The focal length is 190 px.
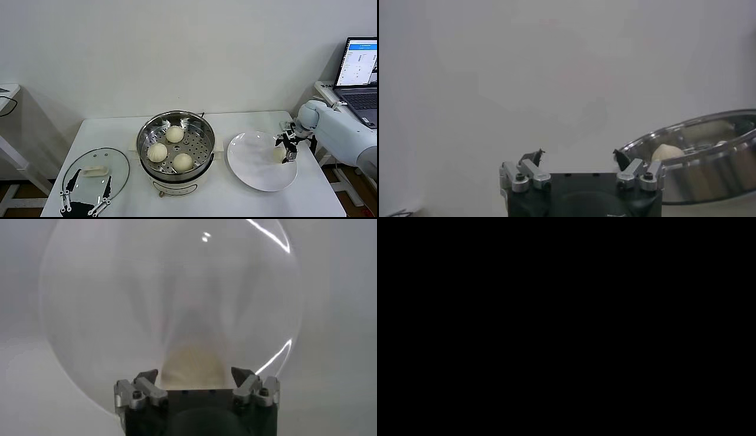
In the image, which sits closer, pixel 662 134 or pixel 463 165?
pixel 662 134

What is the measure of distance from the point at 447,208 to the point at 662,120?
80.8 centimetres

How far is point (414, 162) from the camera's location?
610mm

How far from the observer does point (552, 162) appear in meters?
0.671

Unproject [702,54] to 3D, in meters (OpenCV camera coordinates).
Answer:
(0.570, -0.230, 0.815)

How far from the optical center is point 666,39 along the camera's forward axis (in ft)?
2.619

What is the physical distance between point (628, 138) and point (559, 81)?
32.8cm

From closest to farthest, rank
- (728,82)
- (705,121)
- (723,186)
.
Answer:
1. (723,186)
2. (705,121)
3. (728,82)

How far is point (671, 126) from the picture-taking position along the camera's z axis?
0.514m

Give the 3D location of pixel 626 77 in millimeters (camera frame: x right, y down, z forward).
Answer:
(222, -122, 745)

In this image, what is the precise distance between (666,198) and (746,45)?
37.07 inches

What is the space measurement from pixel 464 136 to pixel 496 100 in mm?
156

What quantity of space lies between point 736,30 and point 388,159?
1432 millimetres

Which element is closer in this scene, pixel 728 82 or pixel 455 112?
pixel 455 112

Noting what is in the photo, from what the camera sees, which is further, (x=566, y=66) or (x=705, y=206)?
(x=566, y=66)

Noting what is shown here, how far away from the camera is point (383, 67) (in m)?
0.620

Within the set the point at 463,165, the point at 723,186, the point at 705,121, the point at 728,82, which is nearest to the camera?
the point at 723,186

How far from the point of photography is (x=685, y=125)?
49.7cm

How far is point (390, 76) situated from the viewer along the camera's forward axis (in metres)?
0.621

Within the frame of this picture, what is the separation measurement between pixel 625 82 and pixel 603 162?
31.0cm

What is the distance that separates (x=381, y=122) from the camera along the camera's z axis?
1.990ft

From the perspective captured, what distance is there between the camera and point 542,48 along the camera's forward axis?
0.702m

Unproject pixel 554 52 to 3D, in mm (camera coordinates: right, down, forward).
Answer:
(-52, -208, 708)
